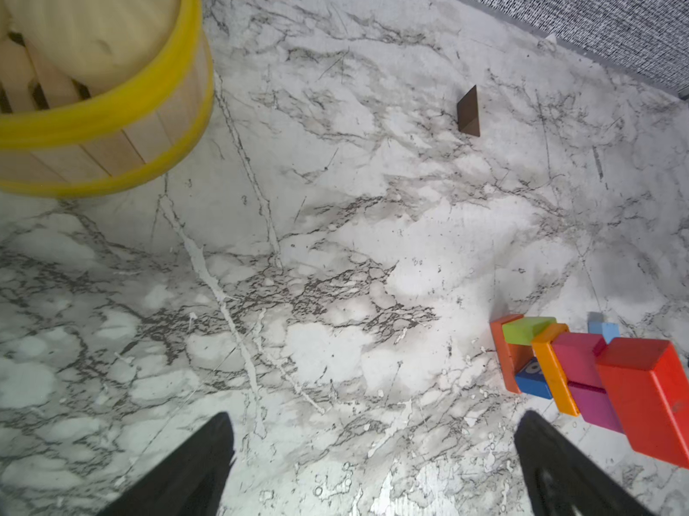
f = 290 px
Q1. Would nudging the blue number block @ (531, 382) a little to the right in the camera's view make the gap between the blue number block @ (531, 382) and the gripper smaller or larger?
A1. larger

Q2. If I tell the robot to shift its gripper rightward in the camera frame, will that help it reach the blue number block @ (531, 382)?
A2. yes

